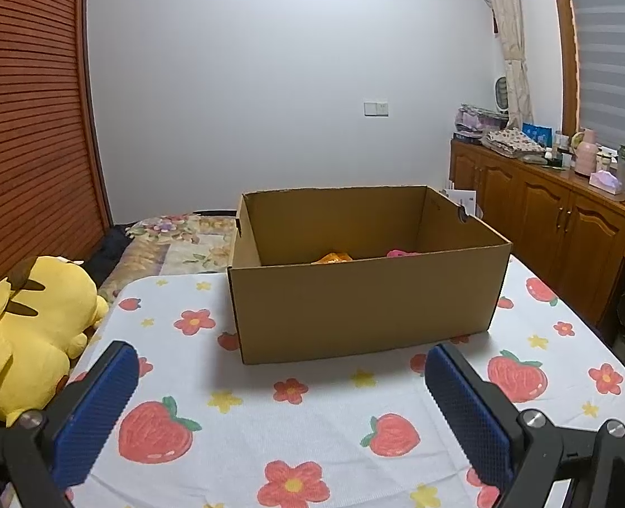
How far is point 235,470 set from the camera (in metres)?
0.237

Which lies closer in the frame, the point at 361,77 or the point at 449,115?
the point at 361,77

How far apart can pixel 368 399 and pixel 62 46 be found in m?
1.285

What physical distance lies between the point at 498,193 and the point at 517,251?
368 millimetres

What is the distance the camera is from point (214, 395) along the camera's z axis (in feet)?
1.026

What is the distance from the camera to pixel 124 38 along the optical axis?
63.65 inches

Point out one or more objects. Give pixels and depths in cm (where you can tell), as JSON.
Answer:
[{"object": "orange snack", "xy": [332, 259]}, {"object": "open cardboard box", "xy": [364, 306], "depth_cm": 33.6}, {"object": "yellow plush toy", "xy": [30, 328], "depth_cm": 48.6}, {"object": "pink snack", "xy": [402, 253]}]

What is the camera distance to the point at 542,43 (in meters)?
1.484

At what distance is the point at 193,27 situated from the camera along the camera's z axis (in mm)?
1682

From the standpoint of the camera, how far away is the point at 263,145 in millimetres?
2114

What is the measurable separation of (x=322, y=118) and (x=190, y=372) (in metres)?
2.025

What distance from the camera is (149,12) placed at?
1571 millimetres

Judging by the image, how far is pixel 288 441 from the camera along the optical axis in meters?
0.268

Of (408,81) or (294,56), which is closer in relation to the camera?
(294,56)

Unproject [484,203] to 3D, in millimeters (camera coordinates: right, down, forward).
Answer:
(1107, -311, 1979)

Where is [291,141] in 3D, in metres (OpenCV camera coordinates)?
(-0.130, -0.723, 2.131)

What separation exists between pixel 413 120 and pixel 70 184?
208.1 cm
